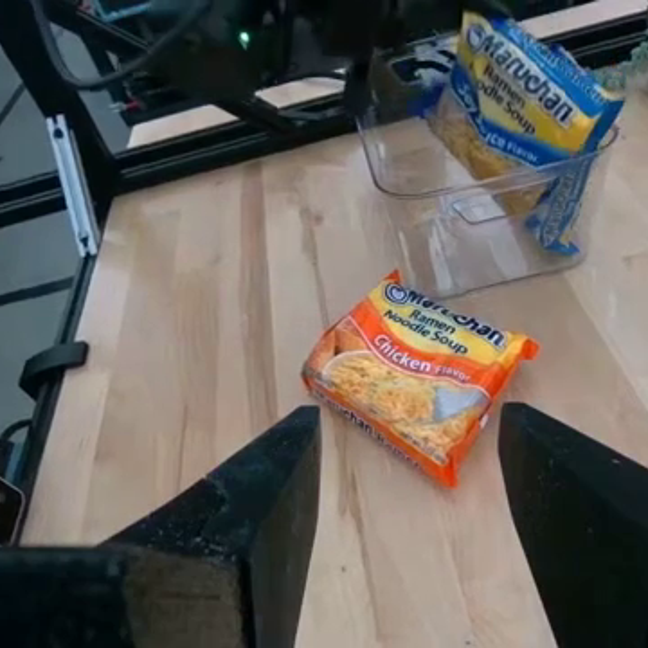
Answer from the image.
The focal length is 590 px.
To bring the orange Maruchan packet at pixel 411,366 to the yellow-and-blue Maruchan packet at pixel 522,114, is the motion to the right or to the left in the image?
Right
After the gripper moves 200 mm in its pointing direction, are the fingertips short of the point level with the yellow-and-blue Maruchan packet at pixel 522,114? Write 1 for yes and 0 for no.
1
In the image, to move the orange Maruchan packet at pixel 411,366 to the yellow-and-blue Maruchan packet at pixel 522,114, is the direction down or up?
Up
